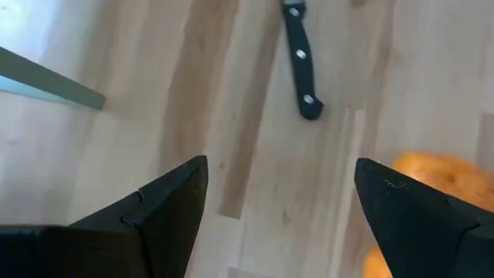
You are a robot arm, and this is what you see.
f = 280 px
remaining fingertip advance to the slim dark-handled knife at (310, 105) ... 12.7 cm
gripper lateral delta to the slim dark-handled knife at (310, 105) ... Right: 3.4 cm
